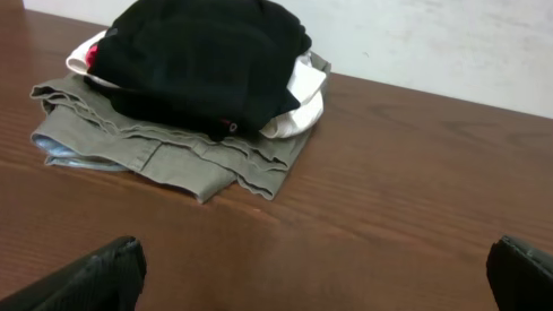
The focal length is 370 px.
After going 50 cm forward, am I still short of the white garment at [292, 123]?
no
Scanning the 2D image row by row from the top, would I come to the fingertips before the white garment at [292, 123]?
No.
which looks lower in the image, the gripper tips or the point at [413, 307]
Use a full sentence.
The point at [413, 307] is lower in the image.
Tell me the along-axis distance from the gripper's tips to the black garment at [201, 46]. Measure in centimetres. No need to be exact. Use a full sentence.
To be level with the black garment at [201, 46], the gripper must still advance 28 cm.
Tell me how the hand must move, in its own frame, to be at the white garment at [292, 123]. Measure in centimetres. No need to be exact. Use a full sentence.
In the end effector's own frame, reaching the white garment at [292, 123] takes a move of 3 cm to the left, 9 cm down and 27 cm forward.
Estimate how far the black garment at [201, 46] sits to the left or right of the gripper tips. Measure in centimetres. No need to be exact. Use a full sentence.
For the fingers to line up with the black garment at [201, 46], the hand should shift 11 cm to the left.
